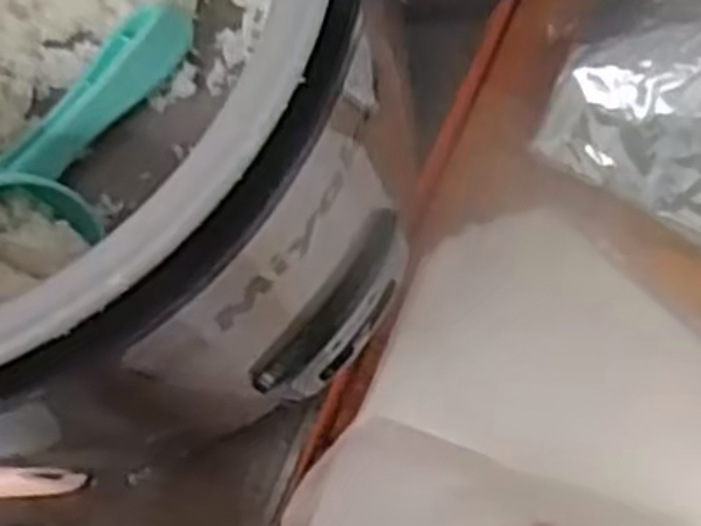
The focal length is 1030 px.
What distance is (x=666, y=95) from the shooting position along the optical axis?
69.3 centimetres

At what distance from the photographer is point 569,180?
70.2 cm

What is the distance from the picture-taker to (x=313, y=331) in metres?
0.53

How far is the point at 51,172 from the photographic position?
1.825 feet

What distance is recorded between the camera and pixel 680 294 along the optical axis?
685 mm

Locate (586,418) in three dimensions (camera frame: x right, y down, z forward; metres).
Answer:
(0.153, 0.100, 0.651)

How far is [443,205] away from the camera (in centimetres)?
71.3

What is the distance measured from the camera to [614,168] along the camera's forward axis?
2.288 feet

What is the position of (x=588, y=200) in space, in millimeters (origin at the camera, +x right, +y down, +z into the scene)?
(163, -44, 697)

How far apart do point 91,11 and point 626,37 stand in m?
0.34

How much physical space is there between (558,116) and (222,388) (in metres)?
0.29

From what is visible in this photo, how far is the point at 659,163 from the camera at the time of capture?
692 mm

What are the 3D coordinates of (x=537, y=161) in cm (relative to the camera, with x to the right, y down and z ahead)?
(12.9, -7.0, 70.8)

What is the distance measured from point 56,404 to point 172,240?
1.068 ft

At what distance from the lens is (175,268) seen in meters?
0.35
